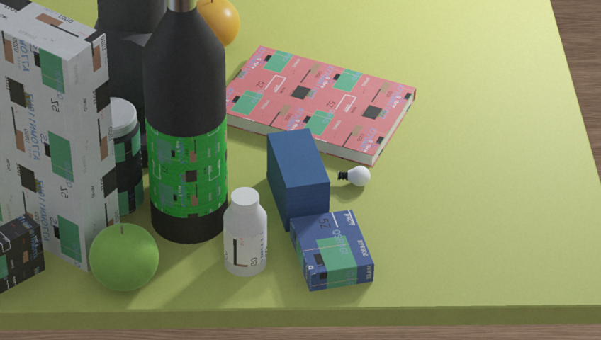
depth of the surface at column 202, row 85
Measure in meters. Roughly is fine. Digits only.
1.6

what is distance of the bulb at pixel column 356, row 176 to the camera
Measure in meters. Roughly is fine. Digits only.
1.8

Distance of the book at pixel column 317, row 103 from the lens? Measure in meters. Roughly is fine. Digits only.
1.9

